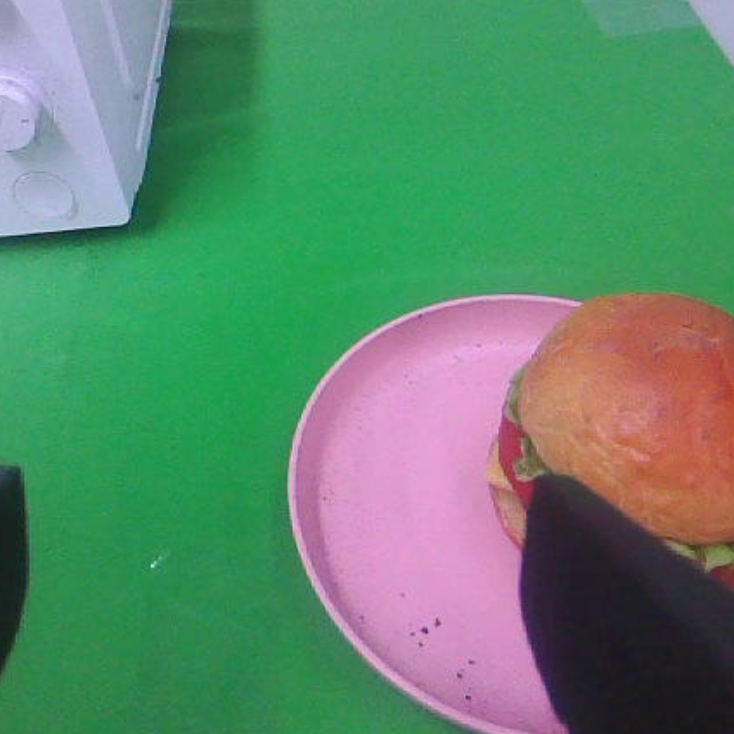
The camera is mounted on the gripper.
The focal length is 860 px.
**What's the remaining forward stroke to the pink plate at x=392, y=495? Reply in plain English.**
Looks like 24.2 cm.

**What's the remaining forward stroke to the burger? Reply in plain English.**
Looks like 15.8 cm.

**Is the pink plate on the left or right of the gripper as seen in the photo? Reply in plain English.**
For the pink plate, it's right.

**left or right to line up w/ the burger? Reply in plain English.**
Right!

